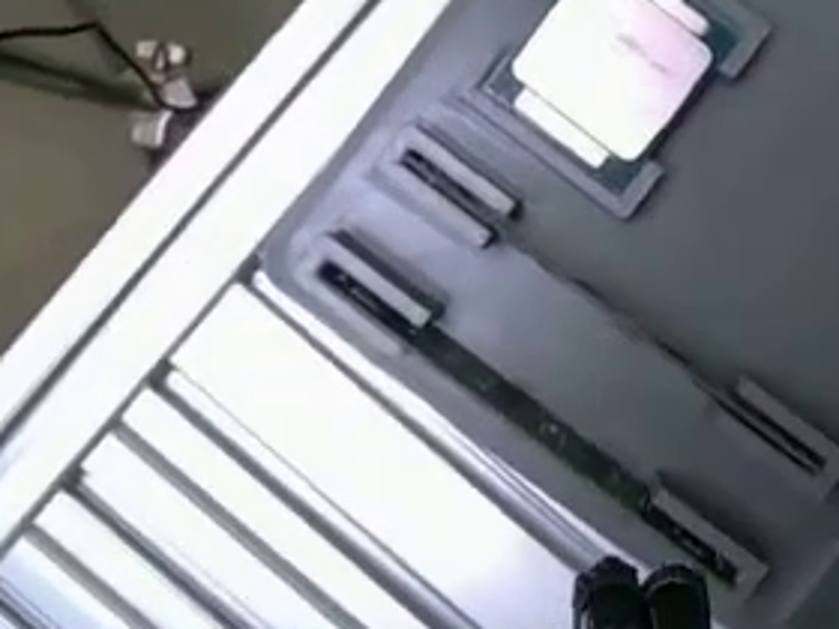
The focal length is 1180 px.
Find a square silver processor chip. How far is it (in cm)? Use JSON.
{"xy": [618, 61], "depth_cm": 30.9}
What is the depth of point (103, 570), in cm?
33.6
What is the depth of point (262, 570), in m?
0.34
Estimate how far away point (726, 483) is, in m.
0.32
